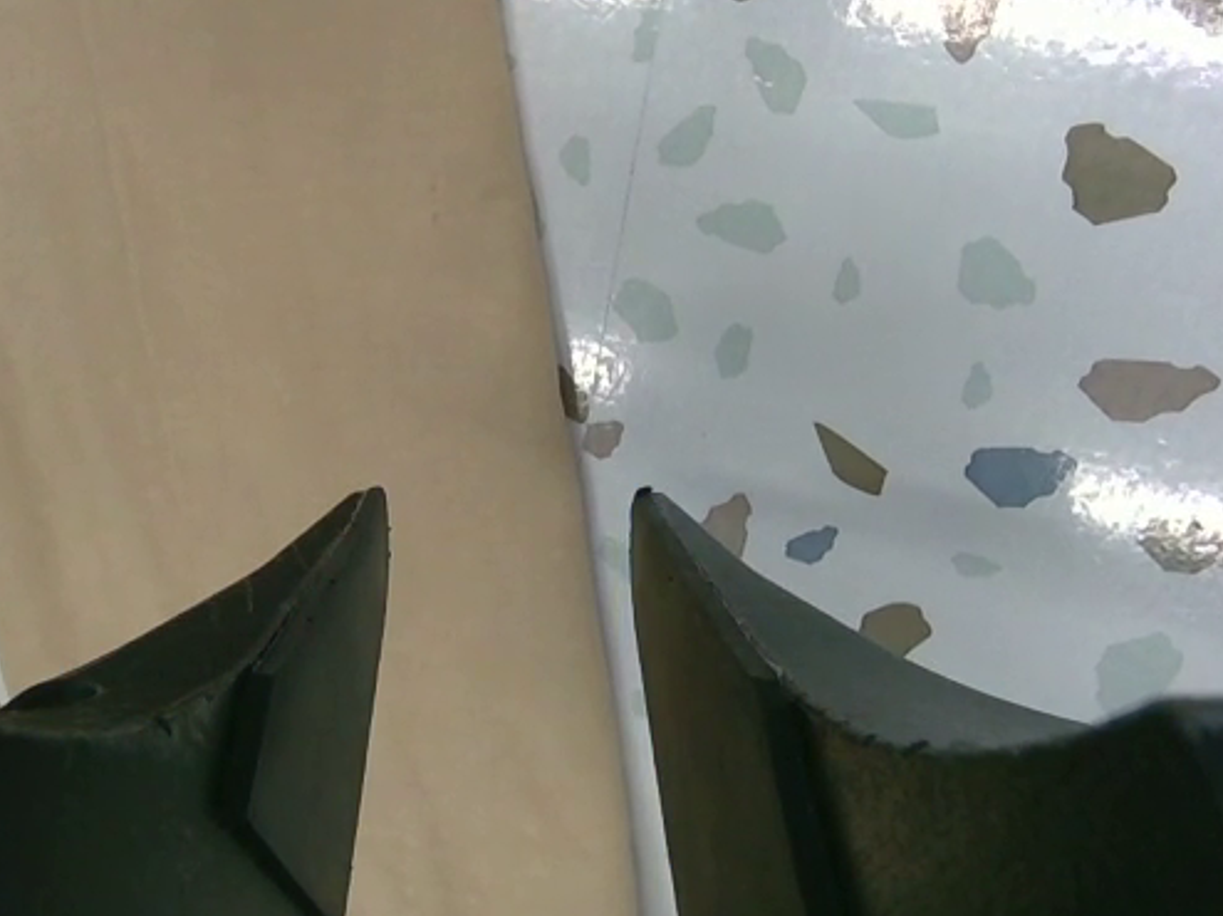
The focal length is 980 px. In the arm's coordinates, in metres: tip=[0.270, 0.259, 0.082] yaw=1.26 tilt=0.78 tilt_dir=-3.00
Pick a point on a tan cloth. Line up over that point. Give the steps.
Tan cloth: at (167, 63)
Going straight down, the gripper lands at: (638, 424)
Gap right in the picture ≈ -0.120 m
Gap up in the picture ≈ 0.082 m
Picture right, in the arm's axes = (cos(yaw), sin(yaw)) = (cos(1.26), sin(1.26)) = (0.306, 0.952)
Picture up, in the arm's axes = (-sin(yaw), cos(yaw)) = (-0.952, 0.306)
Move = gap right × picture right + gap up × picture up = -0.120 × (0.306, 0.952) + 0.082 × (-0.952, 0.306) = (-0.115, -0.089) m
New position = tip + move = (0.270, 0.259) + (-0.115, -0.089) = (0.155, 0.170) m
Length of the move = √((-0.115)² + (-0.089)²) = 0.145 m
Lined up already (within 0.02 m)? 0.145 ≥ 0.02, so no
